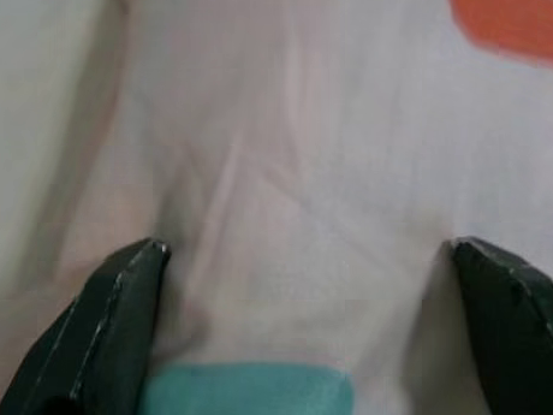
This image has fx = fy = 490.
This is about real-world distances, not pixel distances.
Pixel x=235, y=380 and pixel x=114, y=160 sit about 6 cm from each other.
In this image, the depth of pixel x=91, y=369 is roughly 7 cm.
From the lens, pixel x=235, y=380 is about 9 cm away.
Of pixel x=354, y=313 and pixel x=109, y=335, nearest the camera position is pixel x=109, y=335.
